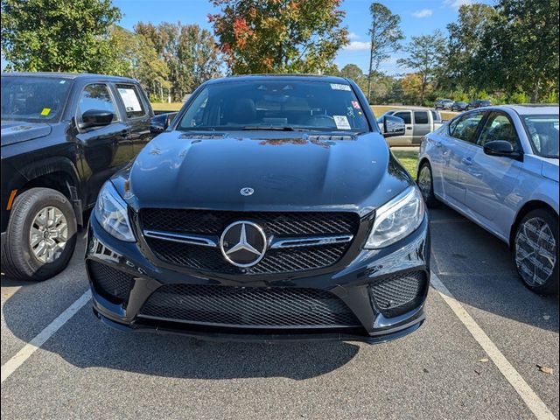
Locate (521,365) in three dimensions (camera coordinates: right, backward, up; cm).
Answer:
(145, -247, -93)

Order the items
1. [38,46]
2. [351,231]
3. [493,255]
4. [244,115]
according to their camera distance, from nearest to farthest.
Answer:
1. [351,231]
2. [244,115]
3. [493,255]
4. [38,46]

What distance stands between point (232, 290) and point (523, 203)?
9.25 ft

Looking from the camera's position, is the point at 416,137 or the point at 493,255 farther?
the point at 416,137

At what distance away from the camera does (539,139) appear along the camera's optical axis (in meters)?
3.42

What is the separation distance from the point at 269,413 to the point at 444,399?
3.03 feet

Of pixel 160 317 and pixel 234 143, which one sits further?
pixel 234 143

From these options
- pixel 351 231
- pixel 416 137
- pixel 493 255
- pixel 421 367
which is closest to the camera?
pixel 351 231

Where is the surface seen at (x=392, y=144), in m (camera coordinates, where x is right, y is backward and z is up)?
(4.16, -15.20, 2.41)

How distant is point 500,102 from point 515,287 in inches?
63.4

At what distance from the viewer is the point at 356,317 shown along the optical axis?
206 cm

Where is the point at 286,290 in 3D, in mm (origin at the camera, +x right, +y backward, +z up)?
(32, -2014, -396)

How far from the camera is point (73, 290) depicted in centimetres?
334

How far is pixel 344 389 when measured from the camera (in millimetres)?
2270

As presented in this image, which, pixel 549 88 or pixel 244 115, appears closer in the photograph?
pixel 549 88

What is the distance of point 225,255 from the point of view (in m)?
1.97

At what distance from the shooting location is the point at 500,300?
3.32 metres

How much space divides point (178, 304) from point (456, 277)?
8.90ft

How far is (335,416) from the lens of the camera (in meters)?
2.08

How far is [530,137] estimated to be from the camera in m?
3.54

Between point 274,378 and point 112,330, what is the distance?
119 centimetres

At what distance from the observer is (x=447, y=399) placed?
218cm

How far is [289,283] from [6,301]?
8.05 ft
